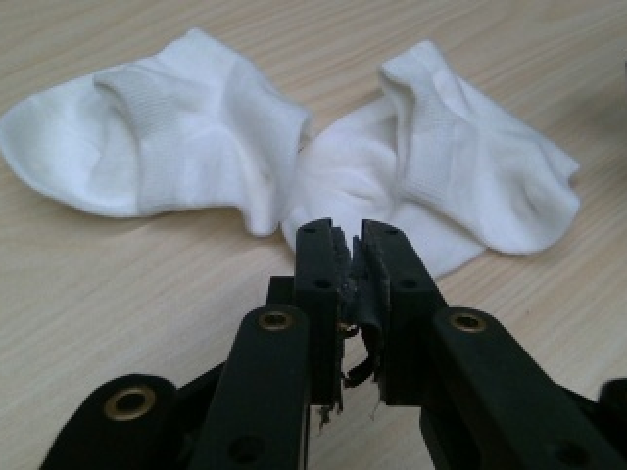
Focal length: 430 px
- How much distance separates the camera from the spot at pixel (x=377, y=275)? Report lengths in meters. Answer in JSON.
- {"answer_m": 0.082}
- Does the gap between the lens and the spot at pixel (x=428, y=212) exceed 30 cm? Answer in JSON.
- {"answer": false}
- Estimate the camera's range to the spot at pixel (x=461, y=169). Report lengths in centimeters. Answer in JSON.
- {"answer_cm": 15.7}
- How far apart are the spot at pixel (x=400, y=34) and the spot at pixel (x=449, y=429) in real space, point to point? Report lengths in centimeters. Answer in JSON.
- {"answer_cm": 21.3}
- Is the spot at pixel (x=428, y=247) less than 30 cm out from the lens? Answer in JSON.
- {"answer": true}
